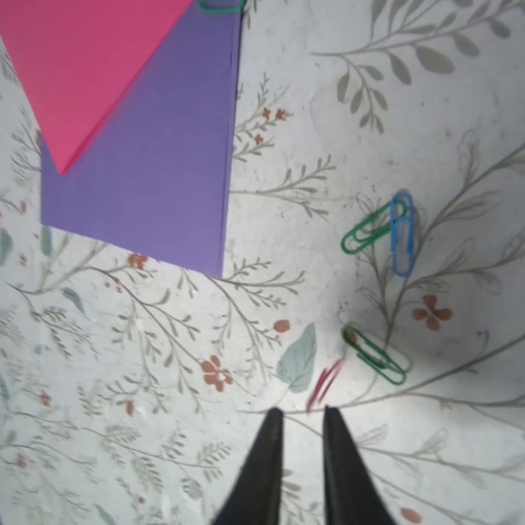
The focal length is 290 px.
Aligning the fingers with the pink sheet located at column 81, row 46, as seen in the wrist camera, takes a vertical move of four inches up.
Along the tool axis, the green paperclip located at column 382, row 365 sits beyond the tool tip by one inch.
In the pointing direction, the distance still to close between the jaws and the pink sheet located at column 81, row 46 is five inches.
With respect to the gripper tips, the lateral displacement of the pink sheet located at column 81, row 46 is five inches to the left.
